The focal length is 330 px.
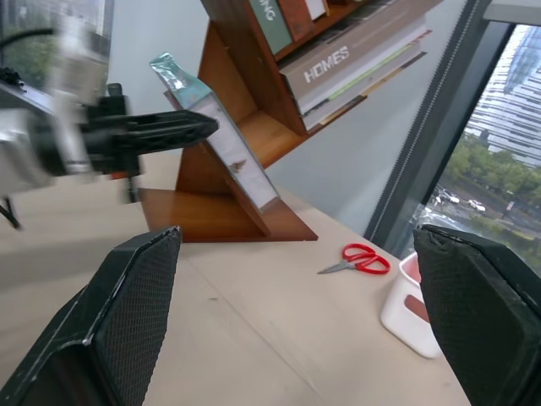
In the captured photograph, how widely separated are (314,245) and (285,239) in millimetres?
58

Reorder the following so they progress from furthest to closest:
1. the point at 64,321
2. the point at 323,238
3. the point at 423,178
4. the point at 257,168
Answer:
the point at 423,178, the point at 323,238, the point at 257,168, the point at 64,321

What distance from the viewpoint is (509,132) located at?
77.6cm

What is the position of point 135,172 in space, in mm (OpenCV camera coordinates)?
(-115, -26, 295)

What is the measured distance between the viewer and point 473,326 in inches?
2.78

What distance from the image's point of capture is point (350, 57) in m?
0.456

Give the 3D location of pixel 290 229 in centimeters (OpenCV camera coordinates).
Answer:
(4.5, 5.1, 61.1)

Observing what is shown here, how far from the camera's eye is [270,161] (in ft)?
1.575

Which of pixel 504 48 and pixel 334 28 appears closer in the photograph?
pixel 334 28

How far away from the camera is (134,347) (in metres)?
0.069

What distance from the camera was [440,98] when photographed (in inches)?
32.63

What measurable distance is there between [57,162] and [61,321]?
25.0 centimetres

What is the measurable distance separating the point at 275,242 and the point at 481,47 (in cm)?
67.9

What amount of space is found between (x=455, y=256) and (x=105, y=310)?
77mm

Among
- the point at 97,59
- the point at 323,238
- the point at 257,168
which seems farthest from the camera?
the point at 323,238

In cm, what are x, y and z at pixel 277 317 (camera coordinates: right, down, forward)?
(1.5, 14.1, 40.5)

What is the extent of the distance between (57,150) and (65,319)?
247 mm

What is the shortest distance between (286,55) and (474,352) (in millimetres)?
424

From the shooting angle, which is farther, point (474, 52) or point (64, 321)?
point (474, 52)

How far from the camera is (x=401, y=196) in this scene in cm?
91.5

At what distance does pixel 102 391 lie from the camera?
0.198 feet

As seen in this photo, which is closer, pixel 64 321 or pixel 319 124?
pixel 64 321

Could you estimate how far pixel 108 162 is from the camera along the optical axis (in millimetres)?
279
